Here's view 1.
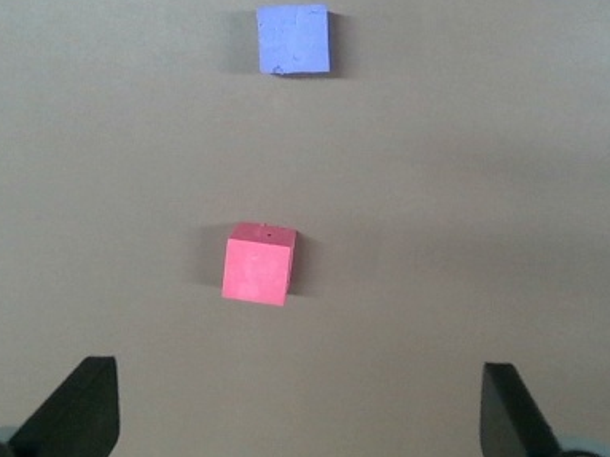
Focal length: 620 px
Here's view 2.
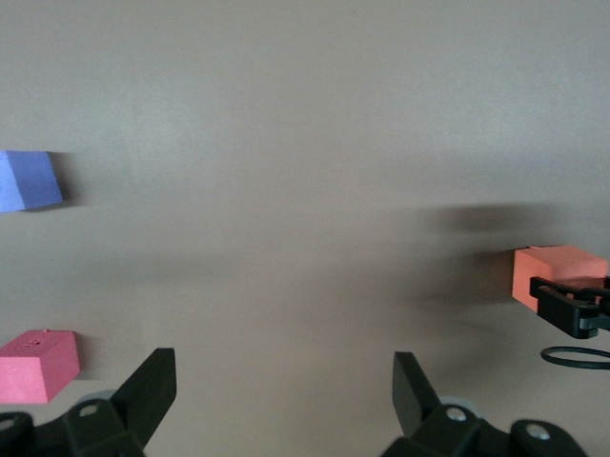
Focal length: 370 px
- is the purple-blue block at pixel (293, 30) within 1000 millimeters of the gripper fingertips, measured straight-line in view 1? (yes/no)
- Yes.
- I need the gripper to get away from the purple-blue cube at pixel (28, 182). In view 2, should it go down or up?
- Down.
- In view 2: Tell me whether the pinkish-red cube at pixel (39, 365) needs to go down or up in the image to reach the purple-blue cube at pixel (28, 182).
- Up.
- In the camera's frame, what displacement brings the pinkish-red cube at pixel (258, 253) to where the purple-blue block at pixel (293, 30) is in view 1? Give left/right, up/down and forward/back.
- 35 millimeters to the right, 202 millimeters up, 33 millimeters back.
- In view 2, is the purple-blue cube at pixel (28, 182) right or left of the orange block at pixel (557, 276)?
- Left.
